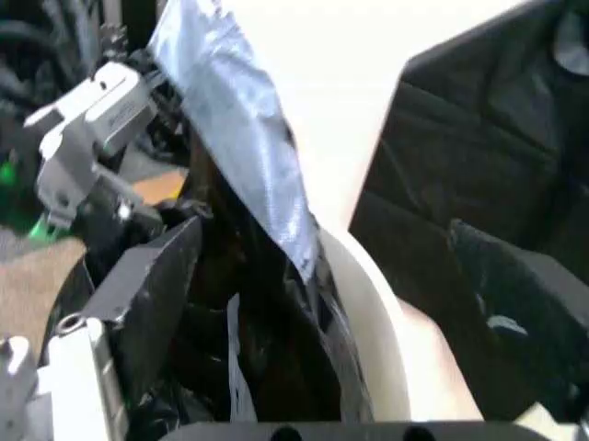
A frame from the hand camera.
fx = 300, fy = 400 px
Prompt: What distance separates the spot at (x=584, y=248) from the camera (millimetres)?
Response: The camera is 289 mm from the spot at (x=584, y=248).

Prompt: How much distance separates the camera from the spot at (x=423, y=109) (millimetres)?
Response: The depth is 357 mm.

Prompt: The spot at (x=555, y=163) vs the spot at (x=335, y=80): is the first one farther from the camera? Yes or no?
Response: no

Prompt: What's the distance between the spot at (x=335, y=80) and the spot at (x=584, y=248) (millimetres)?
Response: ~361 mm

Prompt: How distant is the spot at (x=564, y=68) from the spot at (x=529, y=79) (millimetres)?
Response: Best guess: 26 mm.

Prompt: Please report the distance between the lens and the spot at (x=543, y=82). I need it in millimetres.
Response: It's roughly 296 mm from the lens.

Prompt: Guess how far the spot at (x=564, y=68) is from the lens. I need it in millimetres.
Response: Looks like 286 mm.

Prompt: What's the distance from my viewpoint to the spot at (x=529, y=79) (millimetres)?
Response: It's roughly 300 mm from the lens.

